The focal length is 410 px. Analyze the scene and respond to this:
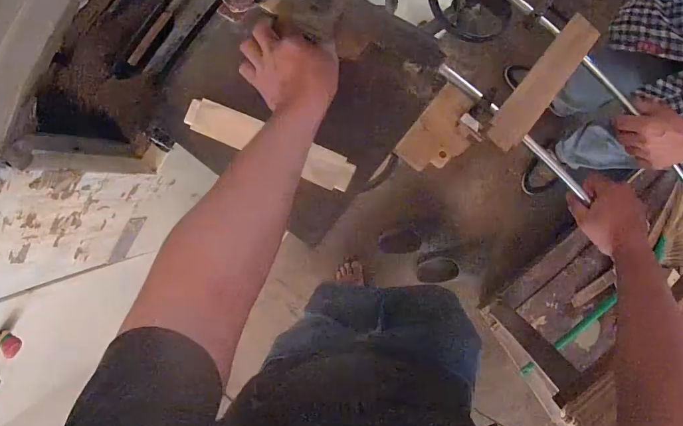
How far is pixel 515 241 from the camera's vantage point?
1254mm

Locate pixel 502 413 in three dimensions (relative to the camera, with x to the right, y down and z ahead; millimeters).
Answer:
(648, 786, 1393)

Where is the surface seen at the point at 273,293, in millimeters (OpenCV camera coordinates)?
(-225, 266, 1325)

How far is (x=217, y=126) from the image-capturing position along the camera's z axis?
521 mm

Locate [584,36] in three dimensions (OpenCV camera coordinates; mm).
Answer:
(332, -253, 454)

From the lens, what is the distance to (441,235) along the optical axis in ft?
4.252

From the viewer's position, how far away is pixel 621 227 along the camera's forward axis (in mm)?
413

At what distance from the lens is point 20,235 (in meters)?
0.370

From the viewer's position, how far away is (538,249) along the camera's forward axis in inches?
48.95

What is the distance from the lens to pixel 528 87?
0.467 m

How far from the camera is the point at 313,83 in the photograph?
1.489 feet

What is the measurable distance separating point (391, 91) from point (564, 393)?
2.051 ft

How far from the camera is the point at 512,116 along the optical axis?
1.548 feet
